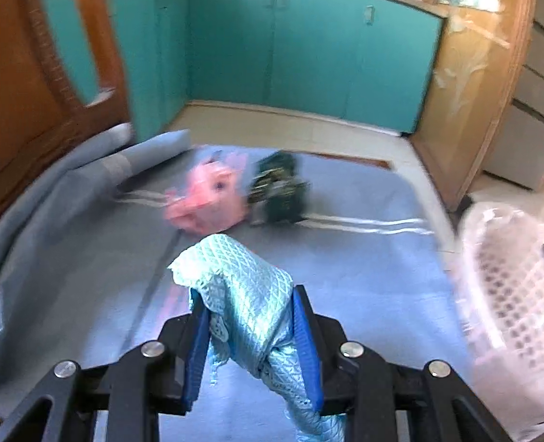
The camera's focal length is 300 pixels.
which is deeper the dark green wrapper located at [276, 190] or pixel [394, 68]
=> pixel [394, 68]
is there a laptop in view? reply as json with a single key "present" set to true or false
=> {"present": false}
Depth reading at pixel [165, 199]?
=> 31.1 centimetres
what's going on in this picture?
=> a black gripper has hold of a crumpled piece of fabric above a blue covered surface, with a couple of blurry crumpled items further back in a room.
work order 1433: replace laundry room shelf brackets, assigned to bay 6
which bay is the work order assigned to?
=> bay 6
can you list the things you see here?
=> a black gripper, a light blue cloth, a pink crumpled item, a dark green crumpled item, a blue sheet, a white basket-like container, teal panels and some wooden furniture.
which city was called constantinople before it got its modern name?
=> it was istanbul, in what is now turkey.
